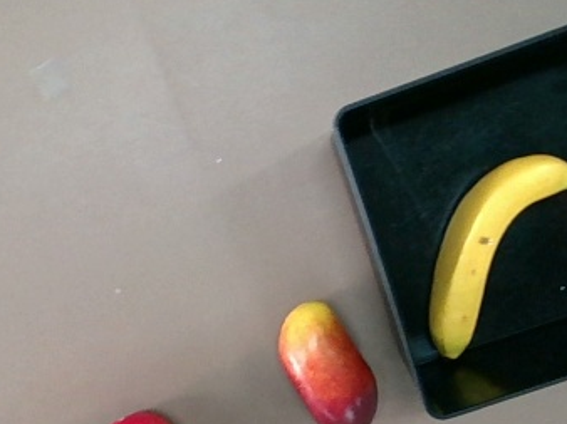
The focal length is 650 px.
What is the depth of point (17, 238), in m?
0.574
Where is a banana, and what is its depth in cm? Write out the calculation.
Pixel: (534, 178)
Endpoints: (429, 313), (560, 160)
Span in pixels = sqrt((560 - 429)**2 + (313 - 160)**2) = 201 px
True span ~ 15.9 cm
Distance from the camera = focal length * true span / span in pixels = 650 * 15.9 / 201 = 51.4 cm
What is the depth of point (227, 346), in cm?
58.1
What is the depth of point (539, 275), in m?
0.559
